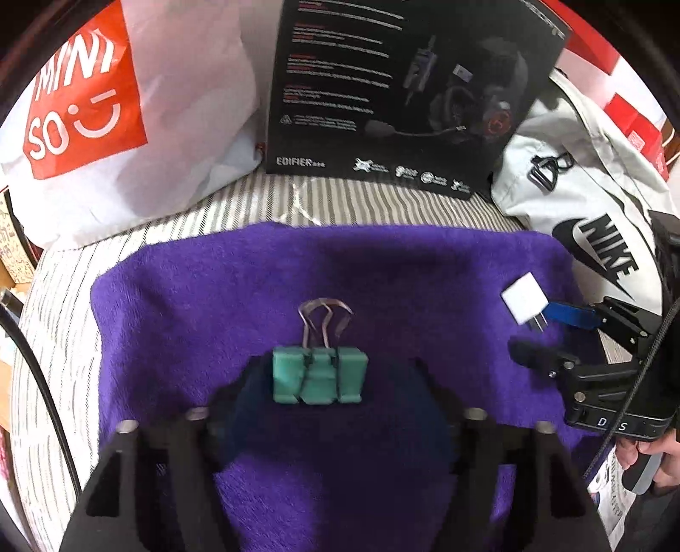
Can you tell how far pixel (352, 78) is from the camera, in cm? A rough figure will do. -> 13 cm
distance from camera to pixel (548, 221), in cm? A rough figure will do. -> 20 cm
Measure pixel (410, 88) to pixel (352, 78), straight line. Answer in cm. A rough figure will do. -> 4 cm
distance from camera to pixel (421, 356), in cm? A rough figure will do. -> 14 cm
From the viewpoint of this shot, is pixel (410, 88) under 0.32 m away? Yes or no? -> Yes
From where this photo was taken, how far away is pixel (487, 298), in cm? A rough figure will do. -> 17 cm
